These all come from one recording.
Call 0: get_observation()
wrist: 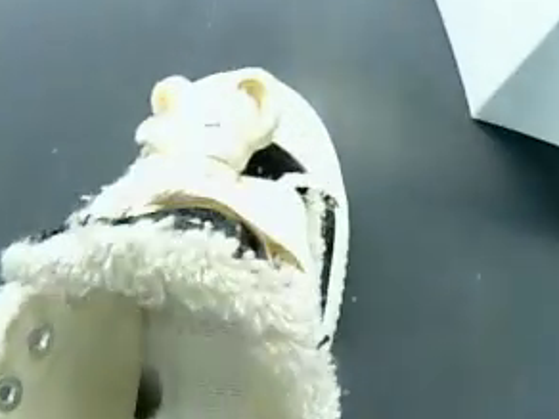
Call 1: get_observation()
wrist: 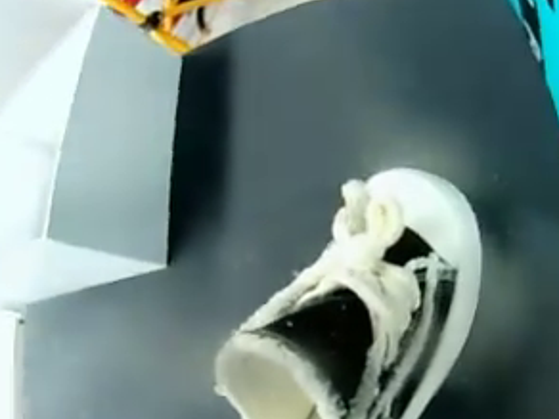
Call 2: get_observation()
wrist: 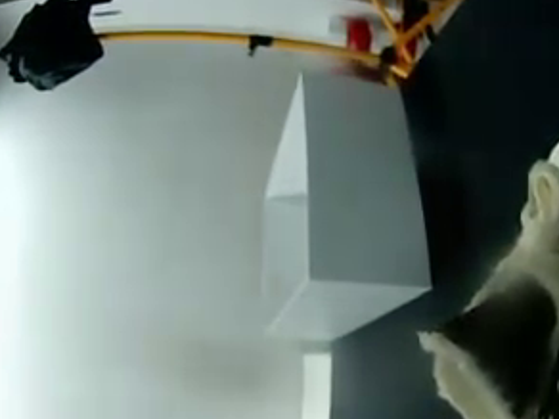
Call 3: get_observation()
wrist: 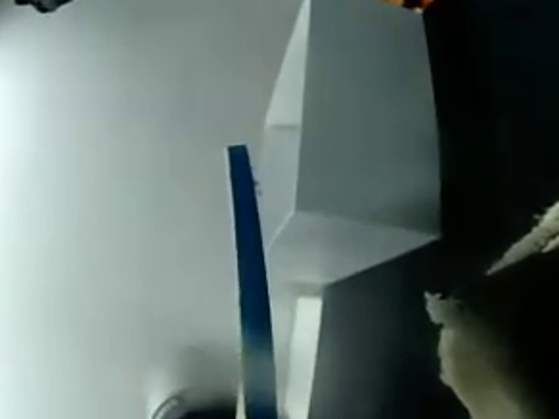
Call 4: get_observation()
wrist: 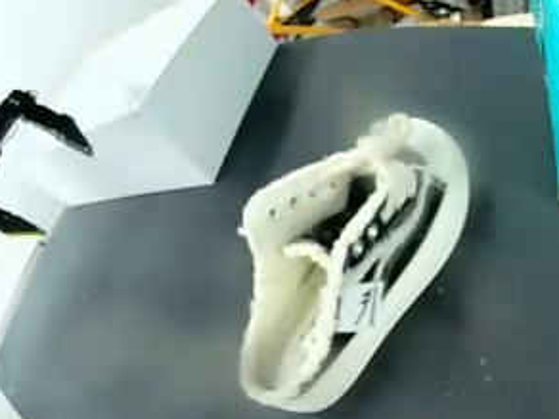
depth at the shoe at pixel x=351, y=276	25 cm.
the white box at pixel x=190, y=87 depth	47 cm.
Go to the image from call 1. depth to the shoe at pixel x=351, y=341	18 cm.
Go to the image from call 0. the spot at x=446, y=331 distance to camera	19 cm.
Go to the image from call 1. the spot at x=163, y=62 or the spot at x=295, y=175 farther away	The spot at x=163, y=62.
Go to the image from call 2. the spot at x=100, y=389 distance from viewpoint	138 cm.
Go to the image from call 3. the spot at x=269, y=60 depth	180 cm.
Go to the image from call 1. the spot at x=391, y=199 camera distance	20 cm.
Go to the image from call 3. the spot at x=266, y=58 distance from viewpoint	180 cm.
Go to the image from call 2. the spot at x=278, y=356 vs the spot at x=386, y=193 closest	The spot at x=386, y=193.
